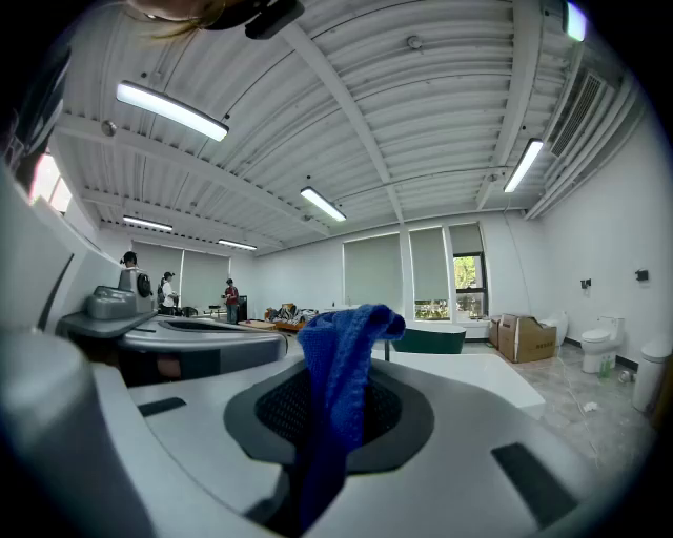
<question>At what distance from the camera does the spot at <287, 141> appear? Roughly is fine.</question>
<answer>Approximately 5 feet</answer>
<question>So how far is the spot at <469, 207> from the spot at <452, 351>? Roughly is fine.</question>
<answer>Approximately 10 feet</answer>
<question>Are the camera and the cloth @ <340, 371> separated by more than 0.5 feet?</question>
<answer>No</answer>
